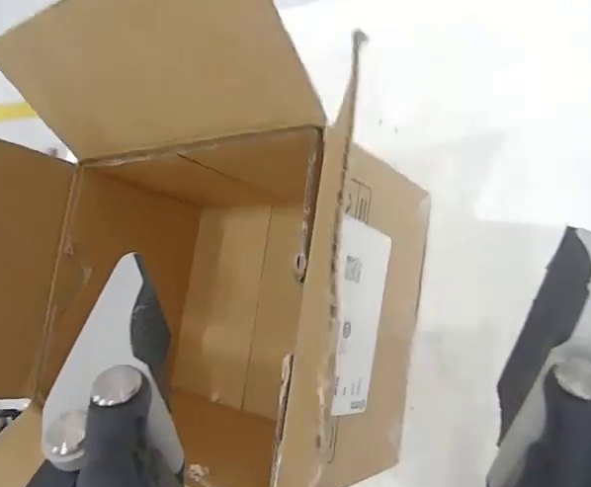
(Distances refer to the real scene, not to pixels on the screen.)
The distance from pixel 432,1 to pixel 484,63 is 9.3 centimeters.
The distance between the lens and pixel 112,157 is 45.2 centimeters.
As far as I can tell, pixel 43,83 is 41.5 centimeters from the camera.
